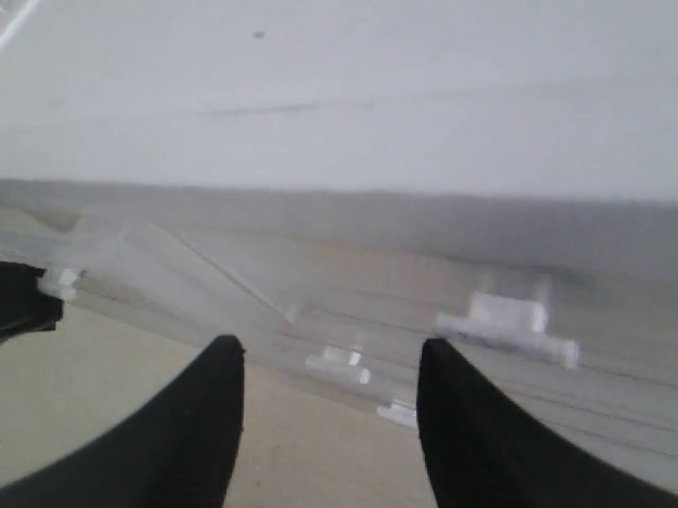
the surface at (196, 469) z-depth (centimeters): 8.1
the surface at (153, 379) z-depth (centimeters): 43.2
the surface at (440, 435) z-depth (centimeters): 10.0
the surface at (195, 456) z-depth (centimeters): 8.0
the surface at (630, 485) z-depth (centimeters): 6.4
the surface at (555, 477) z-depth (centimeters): 6.6
